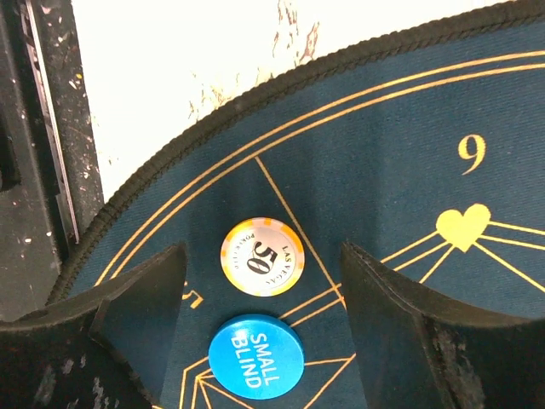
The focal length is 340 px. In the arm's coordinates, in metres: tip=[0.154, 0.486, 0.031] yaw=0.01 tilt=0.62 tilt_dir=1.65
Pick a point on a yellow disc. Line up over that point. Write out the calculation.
Yellow disc: at (261, 250)
Going straight down, the gripper lands at: (264, 242)
Gap right in the image ≈ -0.001 m
Gap up in the image ≈ -0.004 m
Image right, in the arm's axes = (cos(yaw), sin(yaw)) = (cos(0.01), sin(0.01)) = (1.000, 0.010)
Image up, in the arm's axes = (-sin(yaw), cos(yaw)) = (-0.010, 1.000)
Move = gap right × image right + gap up × image up = -0.001 × (1.000, 0.010) + (-0.004) × (-0.010, 1.000) = (-0.001, -0.004) m
New position = tip + move = (0.154, 0.486) + (-0.001, -0.004) = (0.153, 0.482) m
Length of the move = √((-0.001)² + (-0.004)²) = 0.004 m
Lined up already (within 0.02 m)? 0.004 < 0.02, so yes
